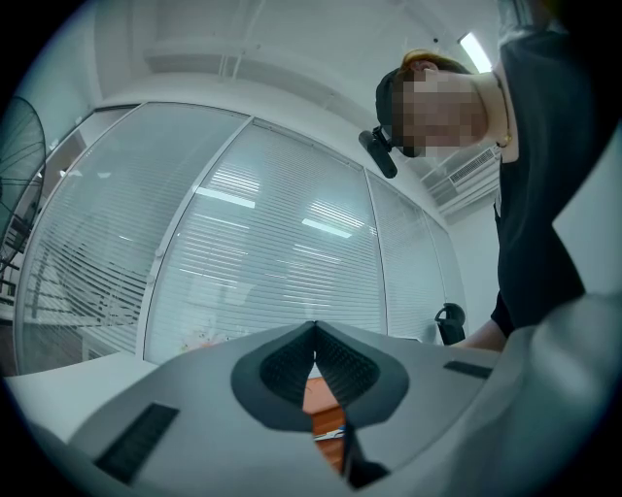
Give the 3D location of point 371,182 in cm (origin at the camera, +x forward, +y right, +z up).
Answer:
(113.3, 51.1, 56.4)

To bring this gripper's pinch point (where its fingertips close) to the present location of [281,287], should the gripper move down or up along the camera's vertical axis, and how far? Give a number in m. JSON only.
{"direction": "down", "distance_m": 0.104}

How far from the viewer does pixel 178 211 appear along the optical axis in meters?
0.455

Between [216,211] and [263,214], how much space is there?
0.675 ft

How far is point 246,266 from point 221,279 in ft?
0.343

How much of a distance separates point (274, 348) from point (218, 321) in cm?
51.6

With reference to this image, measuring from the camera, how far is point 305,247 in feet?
2.182

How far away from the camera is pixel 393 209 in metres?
1.134

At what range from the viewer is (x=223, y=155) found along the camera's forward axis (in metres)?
0.630

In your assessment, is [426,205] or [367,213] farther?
[426,205]

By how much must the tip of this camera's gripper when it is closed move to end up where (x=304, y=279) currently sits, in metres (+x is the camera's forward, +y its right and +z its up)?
(0.502, -0.037, -0.078)

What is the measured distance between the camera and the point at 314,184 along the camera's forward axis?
829mm

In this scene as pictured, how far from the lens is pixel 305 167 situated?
0.855m

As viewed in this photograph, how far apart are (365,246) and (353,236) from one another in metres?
0.101

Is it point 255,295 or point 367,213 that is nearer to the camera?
point 255,295

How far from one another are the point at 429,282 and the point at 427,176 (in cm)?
194.7

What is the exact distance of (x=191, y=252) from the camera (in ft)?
1.498

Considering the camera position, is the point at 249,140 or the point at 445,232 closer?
the point at 249,140

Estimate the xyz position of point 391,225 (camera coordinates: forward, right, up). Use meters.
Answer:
(1.026, 0.604, 0.171)

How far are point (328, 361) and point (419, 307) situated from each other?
1.149 m

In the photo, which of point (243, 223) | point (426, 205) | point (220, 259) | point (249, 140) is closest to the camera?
point (220, 259)

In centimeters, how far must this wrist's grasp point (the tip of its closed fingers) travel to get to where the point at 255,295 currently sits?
47.4

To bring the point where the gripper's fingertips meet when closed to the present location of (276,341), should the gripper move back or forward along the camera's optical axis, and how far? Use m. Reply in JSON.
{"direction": "back", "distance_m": 0.035}

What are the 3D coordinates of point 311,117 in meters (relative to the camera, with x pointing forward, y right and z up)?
(1.110, -0.001, 1.228)

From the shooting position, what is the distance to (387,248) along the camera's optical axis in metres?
0.908

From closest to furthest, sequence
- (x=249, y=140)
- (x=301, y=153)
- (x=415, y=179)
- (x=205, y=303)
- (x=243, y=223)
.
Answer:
1. (x=205, y=303)
2. (x=243, y=223)
3. (x=249, y=140)
4. (x=301, y=153)
5. (x=415, y=179)

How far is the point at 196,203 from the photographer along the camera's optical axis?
510 millimetres
